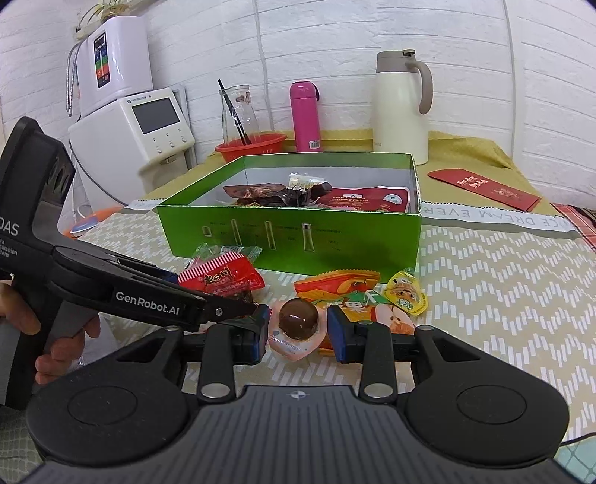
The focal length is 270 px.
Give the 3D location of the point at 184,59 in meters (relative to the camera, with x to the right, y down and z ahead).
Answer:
(-0.368, -0.586, 0.694)

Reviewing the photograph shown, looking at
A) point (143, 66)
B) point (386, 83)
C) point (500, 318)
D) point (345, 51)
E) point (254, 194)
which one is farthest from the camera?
point (143, 66)

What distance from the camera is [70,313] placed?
11.2 centimetres

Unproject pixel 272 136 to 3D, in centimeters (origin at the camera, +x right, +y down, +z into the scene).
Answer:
(-7.2, -28.1, 70.0)

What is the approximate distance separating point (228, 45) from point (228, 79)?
0.110 m

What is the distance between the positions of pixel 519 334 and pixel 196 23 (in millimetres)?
1004

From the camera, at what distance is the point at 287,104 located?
0.689 m

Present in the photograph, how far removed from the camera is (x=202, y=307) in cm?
14.0

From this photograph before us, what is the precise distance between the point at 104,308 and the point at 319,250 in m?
0.176

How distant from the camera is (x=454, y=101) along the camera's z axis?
0.539 metres

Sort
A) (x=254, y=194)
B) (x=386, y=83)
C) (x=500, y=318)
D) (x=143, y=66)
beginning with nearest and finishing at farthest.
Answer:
(x=500, y=318) → (x=254, y=194) → (x=386, y=83) → (x=143, y=66)

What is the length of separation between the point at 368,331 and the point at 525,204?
42.3 cm

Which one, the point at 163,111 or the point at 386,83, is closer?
the point at 386,83

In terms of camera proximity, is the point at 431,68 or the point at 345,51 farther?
the point at 345,51

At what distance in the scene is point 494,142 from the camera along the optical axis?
545 mm

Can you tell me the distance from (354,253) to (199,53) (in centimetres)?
82.0

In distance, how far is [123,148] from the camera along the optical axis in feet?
2.117

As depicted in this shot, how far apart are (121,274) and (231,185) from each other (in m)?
0.336

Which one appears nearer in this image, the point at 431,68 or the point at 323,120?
the point at 431,68

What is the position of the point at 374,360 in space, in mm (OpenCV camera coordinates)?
(21, 32, 70)

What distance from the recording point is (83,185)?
2.636 ft

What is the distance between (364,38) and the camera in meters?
0.534

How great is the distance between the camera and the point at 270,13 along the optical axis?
558 mm
